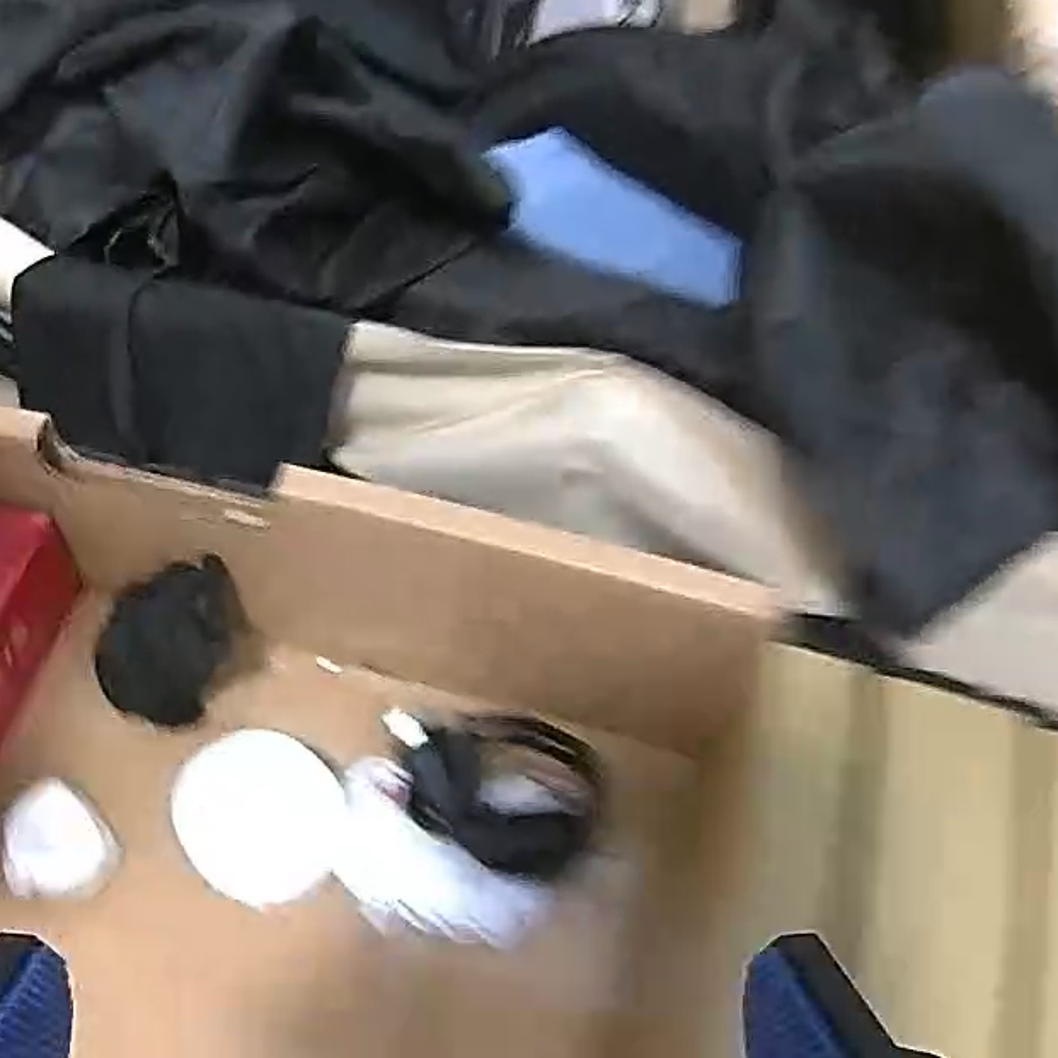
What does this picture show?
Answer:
It is a blurry view from above of a cardboard box containing a round white object, a crumpled black item, a tangle of black and white things and something red, with black and cream cloth piled behind it and two blue gripper tips at the bottom.
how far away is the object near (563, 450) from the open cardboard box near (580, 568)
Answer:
About 0.116 meters
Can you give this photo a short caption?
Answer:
A gripper reaches over an open cardboard box holding a few small items, beside a pile of dark fabric.
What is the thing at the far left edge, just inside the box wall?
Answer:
A red box-like object
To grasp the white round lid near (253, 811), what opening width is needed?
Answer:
About 0.042 meters
